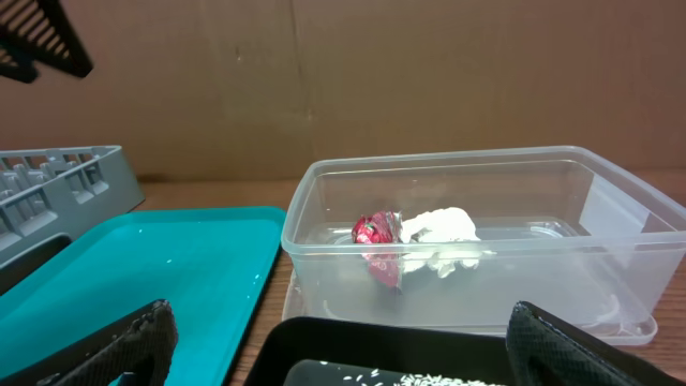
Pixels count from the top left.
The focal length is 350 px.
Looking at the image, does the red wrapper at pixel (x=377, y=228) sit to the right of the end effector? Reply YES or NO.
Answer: YES.
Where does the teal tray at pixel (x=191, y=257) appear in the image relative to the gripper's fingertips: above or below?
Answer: Above.
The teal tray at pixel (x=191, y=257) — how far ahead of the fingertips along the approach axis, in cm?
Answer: 29.6 cm.
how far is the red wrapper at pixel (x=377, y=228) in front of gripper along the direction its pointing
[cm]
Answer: 27.0 cm.
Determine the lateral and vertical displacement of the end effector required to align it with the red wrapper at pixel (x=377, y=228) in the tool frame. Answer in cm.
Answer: Right: 4.1 cm, down: 13.1 cm.
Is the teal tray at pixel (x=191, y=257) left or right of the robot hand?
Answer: Left.
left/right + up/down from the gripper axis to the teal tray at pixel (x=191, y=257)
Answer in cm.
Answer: Left: 19.3 cm, down: 19.1 cm.
